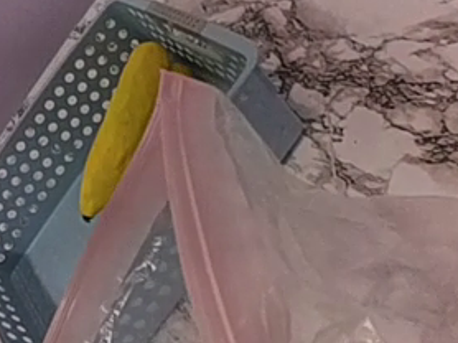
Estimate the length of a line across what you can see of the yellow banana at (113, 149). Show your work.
Real size ≈ 14.9 cm
Edge pixels: (86, 220), (156, 43)
Size in the image = √((156 − 86)² + (220 − 43)²) = 190 px
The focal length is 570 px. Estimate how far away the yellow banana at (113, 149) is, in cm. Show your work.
Distance from the camera = focal length × real size / size in the image = 570 × 14.9 / 190 = 44.7 cm
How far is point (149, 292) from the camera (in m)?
0.386
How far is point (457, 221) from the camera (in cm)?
30.7
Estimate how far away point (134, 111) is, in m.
0.418
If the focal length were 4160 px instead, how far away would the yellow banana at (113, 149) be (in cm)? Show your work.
Distance from the camera = focal length × real size / size in the image = 4160 × 14.9 / 190 = 326.2 cm
